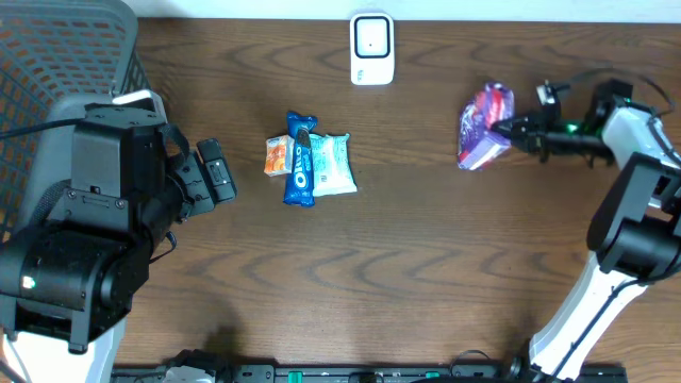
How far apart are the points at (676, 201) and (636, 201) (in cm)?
6.9
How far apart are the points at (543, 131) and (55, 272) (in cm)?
73.0
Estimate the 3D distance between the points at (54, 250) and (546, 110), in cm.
75.4
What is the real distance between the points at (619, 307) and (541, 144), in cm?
32.4
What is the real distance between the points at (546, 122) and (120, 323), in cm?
71.4
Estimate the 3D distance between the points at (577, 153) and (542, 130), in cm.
7.9
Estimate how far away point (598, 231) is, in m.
0.580
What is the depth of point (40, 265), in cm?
31.5
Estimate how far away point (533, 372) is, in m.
0.675
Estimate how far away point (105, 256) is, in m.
0.319
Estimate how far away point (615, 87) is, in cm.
79.4
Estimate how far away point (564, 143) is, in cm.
81.6
